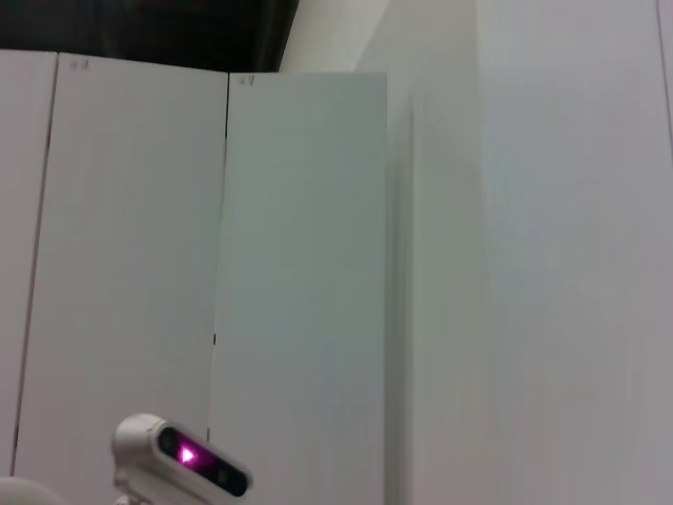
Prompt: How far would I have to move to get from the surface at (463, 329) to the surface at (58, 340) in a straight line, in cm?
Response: 80 cm

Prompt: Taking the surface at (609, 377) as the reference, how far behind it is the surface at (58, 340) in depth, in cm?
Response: 63 cm

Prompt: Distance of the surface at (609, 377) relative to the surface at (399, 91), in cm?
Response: 84 cm

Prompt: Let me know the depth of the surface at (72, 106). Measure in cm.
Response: 136 cm

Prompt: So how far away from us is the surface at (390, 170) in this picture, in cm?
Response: 133 cm

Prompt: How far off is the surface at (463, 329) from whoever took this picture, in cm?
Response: 94 cm

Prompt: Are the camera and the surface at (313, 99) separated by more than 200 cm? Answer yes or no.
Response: no

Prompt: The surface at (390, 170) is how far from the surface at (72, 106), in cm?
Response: 69 cm

